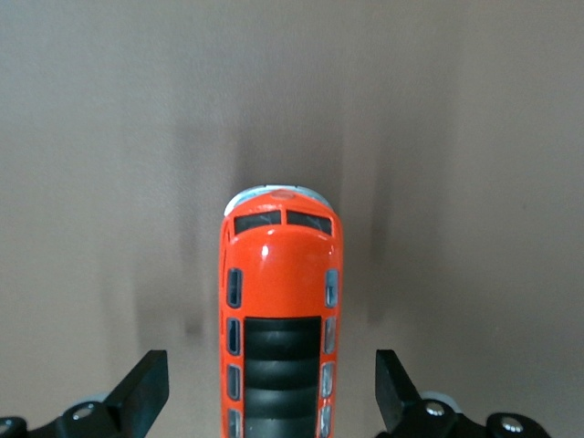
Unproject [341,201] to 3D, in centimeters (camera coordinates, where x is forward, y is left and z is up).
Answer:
(17.1, -2.3, 1.1)

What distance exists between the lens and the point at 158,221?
6.44 inches

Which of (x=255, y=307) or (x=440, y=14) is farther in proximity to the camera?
(x=440, y=14)

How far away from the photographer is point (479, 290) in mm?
187

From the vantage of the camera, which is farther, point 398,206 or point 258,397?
point 398,206

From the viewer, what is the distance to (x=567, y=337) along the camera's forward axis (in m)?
0.196

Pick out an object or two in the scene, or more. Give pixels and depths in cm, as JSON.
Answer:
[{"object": "bus", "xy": [281, 314], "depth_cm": 12.4}]

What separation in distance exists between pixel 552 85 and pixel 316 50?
0.118 meters

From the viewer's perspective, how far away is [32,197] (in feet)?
0.512

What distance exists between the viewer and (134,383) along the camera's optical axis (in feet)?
0.401

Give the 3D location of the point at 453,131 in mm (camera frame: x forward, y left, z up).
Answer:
(171, -77, 44)

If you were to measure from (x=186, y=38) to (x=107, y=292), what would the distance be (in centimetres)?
12.1

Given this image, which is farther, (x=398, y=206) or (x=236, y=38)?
(x=398, y=206)

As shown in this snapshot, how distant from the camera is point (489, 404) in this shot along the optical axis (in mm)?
199

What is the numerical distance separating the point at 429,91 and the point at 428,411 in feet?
0.447

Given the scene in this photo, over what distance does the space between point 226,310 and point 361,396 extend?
107 mm

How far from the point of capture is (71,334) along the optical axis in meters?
0.168

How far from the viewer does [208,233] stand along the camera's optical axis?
16.7 centimetres
